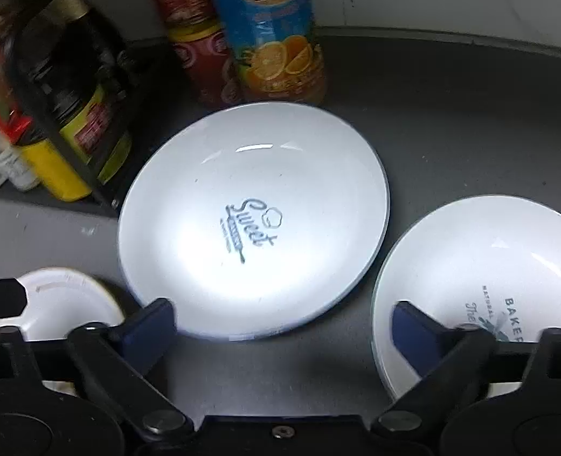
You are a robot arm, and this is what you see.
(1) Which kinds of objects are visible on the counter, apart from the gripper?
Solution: Dishes, bottles, cans and a dark rack.
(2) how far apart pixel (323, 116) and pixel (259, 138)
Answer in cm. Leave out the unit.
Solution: 5.7
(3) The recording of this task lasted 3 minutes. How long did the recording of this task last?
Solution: The recording lasted 3 minutes.
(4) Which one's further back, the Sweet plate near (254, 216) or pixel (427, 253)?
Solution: Sweet plate near (254, 216)
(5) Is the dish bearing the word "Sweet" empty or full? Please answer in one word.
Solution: Empty
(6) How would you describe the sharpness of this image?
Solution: Slightly soft and grainy.
